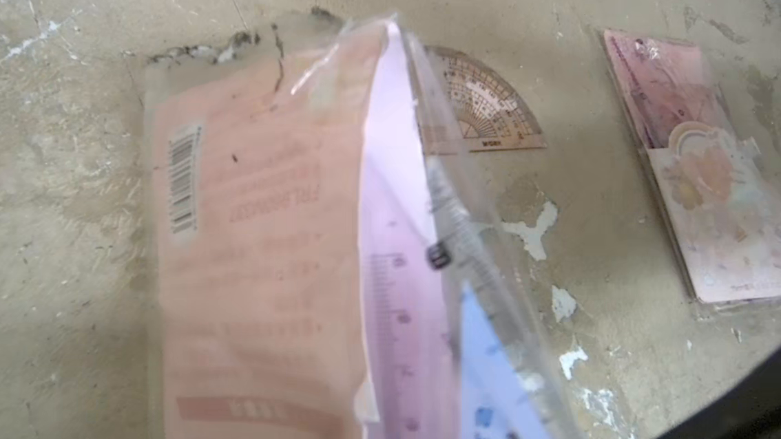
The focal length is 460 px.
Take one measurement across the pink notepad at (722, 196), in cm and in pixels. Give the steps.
True size ≈ 16.5 cm
Edges: (665, 41), (760, 297)
Apparent size = √((760 - 665)² + (297 - 41)²) = 273 px
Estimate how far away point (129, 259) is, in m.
0.151
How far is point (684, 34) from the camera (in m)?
0.327
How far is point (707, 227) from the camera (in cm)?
25.0
